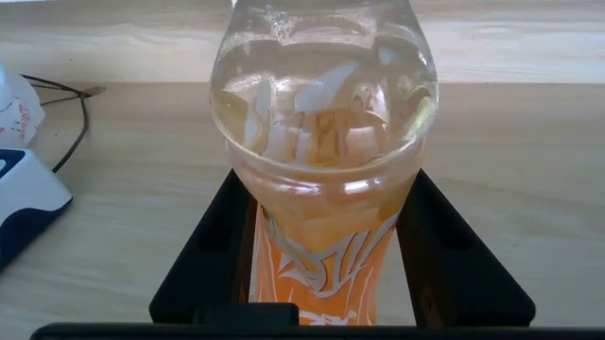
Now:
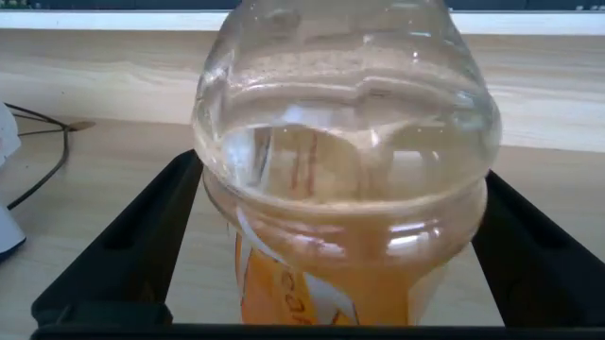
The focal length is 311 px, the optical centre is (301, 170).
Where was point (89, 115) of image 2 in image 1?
[98, 80]
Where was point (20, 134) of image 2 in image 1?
[42, 104]
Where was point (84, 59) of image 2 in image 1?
[85, 24]
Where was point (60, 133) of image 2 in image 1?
[77, 100]
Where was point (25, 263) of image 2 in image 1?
[78, 216]
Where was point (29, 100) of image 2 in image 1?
[40, 69]
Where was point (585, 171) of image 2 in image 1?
[574, 105]
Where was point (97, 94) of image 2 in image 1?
[103, 59]
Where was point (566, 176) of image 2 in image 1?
[554, 111]
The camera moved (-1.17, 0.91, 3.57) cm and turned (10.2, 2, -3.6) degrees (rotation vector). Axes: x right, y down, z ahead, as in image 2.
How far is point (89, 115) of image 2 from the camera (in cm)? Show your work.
Match in image 1: (98, 80)
Lens distortion: small
Without the rotation = (98, 80) rotated by (-10.2, -2, 3.6) degrees = (95, 124)
Disparity in y = 124 − 115 = 9 px, too small to triangulate
Depth ≈ 58.0 cm
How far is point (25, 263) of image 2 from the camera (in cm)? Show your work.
Match in image 1: (78, 216)
Lens distortion: small
Without the rotation = (78, 216) rotated by (-10.2, -2, 3.6) degrees = (47, 261)
Disparity in x = 47 − 25 = 22 px
Pixels from centre = 47 − 301 = -254 px
Depth = (focal length × move right − pixels from centre × move ahead) / disparity = (311 × (-1.17) − (-254) × 3.57) / 22 = (-363.87 − (-906.78)) / 22 = 542.91 / 22 = 24.7 cm
